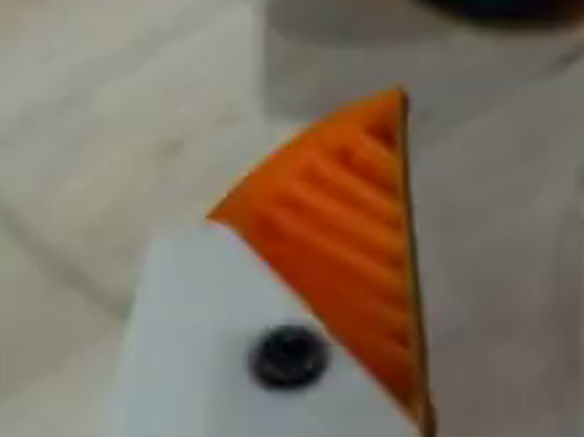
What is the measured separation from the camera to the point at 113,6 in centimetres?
41.0

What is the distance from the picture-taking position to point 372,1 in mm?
403

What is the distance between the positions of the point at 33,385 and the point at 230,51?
0.16 m

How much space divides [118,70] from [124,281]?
8.9 centimetres

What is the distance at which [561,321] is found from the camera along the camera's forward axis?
416mm

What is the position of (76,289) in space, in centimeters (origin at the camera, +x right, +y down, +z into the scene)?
(-9.0, 2.9, 42.7)

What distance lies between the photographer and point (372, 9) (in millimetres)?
403

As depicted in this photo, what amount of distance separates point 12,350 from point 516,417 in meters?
0.22

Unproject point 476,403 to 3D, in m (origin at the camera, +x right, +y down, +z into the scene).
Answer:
(0.081, 0.081, 0.423)

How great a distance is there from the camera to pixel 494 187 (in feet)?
1.34

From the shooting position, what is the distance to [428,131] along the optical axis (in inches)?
16.07

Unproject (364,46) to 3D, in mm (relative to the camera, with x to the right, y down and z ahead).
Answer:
(31, -73, 405)

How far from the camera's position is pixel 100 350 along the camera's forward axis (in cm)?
43.0

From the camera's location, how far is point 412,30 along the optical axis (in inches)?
15.87

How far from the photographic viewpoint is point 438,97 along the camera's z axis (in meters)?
0.41
